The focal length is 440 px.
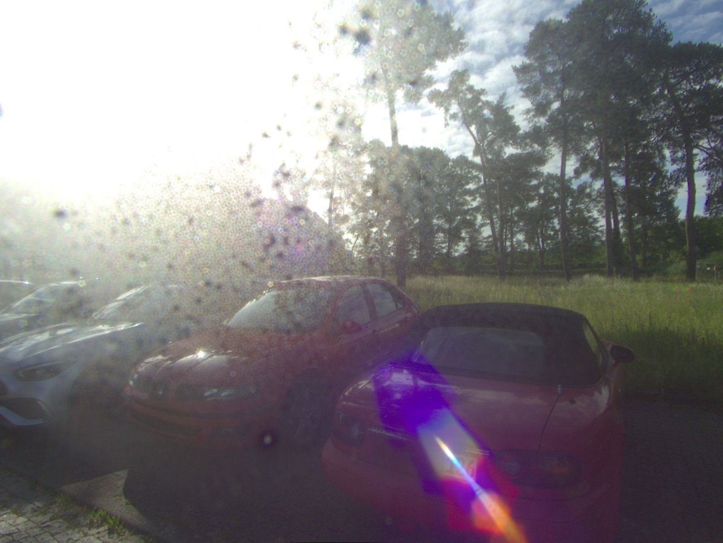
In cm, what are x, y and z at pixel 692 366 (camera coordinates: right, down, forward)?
(409, 113, 576)

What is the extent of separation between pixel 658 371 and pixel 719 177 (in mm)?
43060

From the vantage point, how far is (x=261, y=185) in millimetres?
13802

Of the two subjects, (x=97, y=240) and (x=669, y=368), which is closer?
(x=669, y=368)

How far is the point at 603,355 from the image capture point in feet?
11.0

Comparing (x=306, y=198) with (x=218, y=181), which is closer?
(x=218, y=181)

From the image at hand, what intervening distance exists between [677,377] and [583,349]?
350 centimetres

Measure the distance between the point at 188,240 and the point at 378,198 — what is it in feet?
135

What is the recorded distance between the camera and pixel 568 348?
2.82 m

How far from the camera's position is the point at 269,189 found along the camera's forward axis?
46.3ft

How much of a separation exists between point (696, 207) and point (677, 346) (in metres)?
39.1

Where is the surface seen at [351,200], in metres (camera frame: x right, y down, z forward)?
(-1.39, -8.89, 58.01)

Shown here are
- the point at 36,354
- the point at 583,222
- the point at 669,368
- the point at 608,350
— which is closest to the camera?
the point at 608,350

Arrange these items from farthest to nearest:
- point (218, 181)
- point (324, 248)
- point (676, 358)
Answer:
point (324, 248) > point (218, 181) > point (676, 358)

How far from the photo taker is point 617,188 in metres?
47.8

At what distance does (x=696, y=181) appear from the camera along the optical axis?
125 ft

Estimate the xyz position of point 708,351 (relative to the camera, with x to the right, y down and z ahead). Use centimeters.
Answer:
(440, 98, 594)

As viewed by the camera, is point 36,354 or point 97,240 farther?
point 97,240

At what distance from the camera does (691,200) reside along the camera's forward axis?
125ft

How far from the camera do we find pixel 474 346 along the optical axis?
4.15 m

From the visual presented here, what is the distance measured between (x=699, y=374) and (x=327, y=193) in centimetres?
5614

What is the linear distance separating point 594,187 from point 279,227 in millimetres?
43252

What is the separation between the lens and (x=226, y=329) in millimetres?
4435
